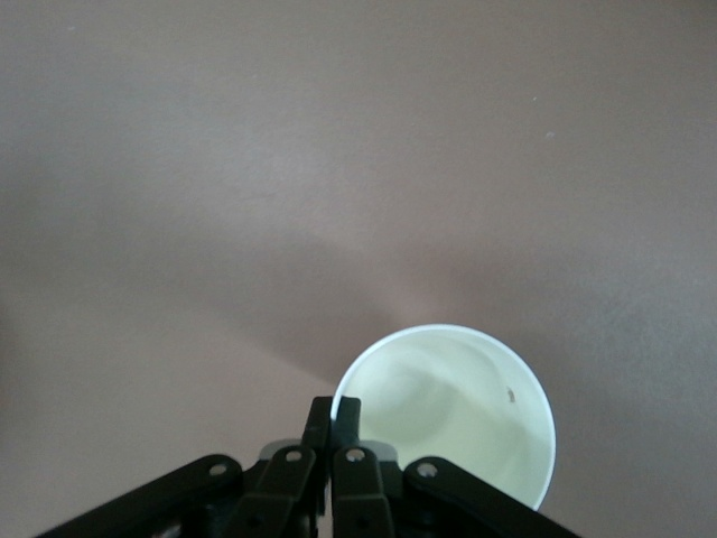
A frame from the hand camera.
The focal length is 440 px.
Query: Estimate the camera's range to the surface at column 191, row 303. Reply in plain English.
Result: 278 mm, roughly.
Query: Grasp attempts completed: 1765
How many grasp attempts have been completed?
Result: A total of 1765 grasp attempts have been completed.
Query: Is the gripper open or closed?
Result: The gripper is closed, with its fingertips nearly together.
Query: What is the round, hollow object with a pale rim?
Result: A white cup, seen from above
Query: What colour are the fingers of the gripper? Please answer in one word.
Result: Black
